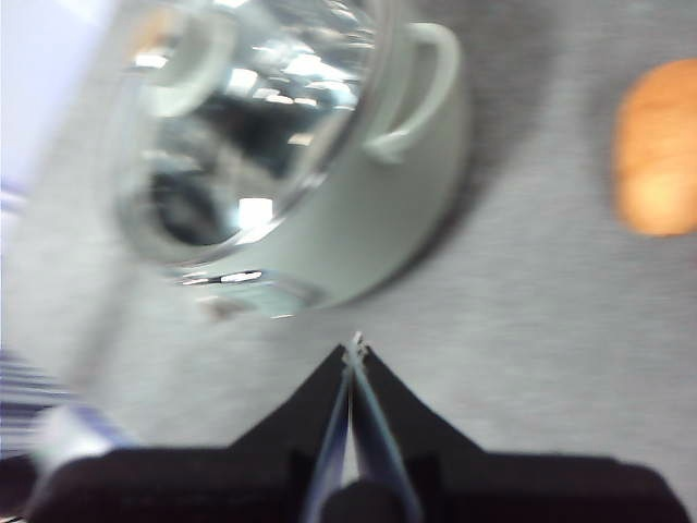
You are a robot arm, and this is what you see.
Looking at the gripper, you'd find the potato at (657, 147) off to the right in this shot.
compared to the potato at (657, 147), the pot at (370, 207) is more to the left in this shot.
